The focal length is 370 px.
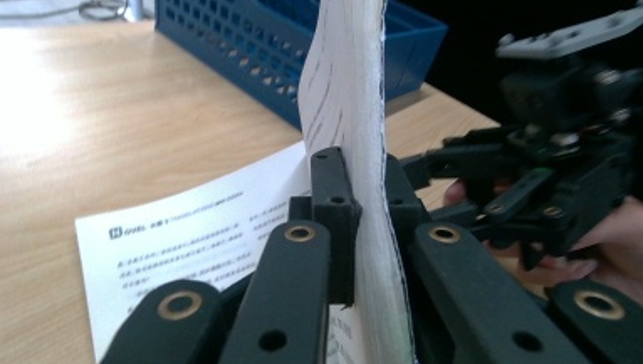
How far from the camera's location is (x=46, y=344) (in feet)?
0.546

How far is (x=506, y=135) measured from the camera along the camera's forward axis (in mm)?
237

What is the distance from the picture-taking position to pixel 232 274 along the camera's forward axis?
0.699 feet

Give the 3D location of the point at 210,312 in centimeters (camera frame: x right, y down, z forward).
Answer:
(-1.8, 2.1, 5.8)

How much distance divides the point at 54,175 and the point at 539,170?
29.6 centimetres

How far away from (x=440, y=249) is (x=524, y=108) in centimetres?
17.5

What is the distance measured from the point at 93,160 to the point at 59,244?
0.075 meters

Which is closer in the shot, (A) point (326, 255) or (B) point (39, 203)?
(A) point (326, 255)

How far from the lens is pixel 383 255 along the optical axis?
7.5 cm

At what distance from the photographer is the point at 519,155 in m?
0.212

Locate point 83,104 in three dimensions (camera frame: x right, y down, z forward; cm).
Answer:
(-19.7, -6.4, 30.3)

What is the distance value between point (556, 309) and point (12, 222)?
0.857ft

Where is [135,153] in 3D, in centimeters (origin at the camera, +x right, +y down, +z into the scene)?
(-14.0, -2.1, 27.5)

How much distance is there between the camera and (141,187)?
252 mm

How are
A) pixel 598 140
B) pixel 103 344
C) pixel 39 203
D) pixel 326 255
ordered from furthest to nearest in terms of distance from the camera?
1. pixel 39 203
2. pixel 598 140
3. pixel 103 344
4. pixel 326 255

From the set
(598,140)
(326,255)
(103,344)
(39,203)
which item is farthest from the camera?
(39,203)

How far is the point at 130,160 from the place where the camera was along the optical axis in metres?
0.268

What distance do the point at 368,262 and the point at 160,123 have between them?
282mm

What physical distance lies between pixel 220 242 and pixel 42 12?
2.046m

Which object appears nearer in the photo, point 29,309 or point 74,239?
point 29,309

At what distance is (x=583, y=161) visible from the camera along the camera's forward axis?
188 millimetres

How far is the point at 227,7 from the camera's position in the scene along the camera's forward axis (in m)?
0.359
